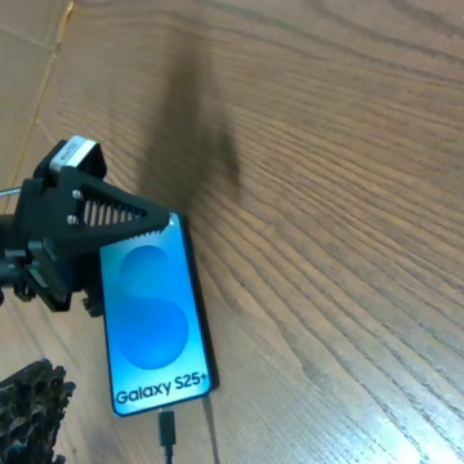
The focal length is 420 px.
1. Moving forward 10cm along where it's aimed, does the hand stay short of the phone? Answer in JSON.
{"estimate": true}
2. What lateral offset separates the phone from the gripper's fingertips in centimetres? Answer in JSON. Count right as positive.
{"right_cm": -7.3}
